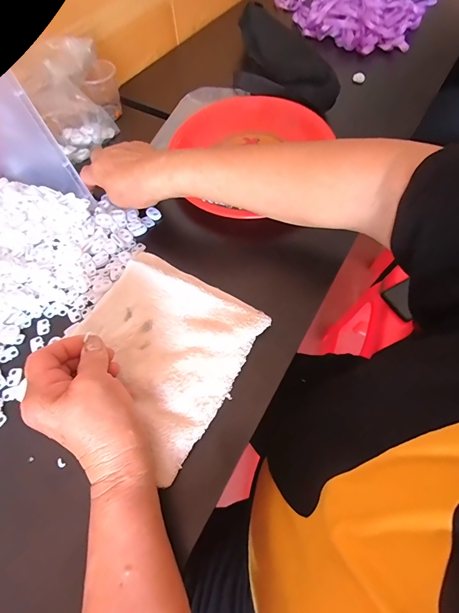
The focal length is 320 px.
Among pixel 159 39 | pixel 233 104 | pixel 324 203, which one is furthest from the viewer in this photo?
pixel 159 39

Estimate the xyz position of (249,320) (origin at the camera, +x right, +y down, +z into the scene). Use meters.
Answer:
(0.020, 0.014, 0.328)

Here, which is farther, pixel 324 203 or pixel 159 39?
pixel 159 39

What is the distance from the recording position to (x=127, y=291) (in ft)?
1.172

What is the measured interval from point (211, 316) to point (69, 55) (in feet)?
1.440

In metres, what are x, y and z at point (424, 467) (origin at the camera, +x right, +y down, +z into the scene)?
(0.110, 0.091, 0.183)

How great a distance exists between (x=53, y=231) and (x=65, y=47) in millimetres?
286

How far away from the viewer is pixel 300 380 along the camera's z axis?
0.492 meters

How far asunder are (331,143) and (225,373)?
0.236 m

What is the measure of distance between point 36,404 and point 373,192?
32.0cm

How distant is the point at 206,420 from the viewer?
0.955 ft

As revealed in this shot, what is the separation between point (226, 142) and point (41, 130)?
24.8cm

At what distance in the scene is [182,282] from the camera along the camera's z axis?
0.354 metres

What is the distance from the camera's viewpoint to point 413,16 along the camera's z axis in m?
0.648

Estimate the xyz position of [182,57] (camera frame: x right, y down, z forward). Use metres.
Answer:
(-0.097, -0.517, 0.672)

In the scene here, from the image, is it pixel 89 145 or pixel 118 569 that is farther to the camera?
pixel 89 145

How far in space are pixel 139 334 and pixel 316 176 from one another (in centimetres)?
22.9

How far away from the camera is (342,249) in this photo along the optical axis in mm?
406

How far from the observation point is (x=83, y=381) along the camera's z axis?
234 millimetres

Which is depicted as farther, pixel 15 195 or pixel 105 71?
pixel 105 71

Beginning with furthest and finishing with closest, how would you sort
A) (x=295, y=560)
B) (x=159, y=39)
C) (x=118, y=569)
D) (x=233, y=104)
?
1. (x=159, y=39)
2. (x=233, y=104)
3. (x=295, y=560)
4. (x=118, y=569)

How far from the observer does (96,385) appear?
236 mm

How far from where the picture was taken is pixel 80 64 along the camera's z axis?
18.26 inches
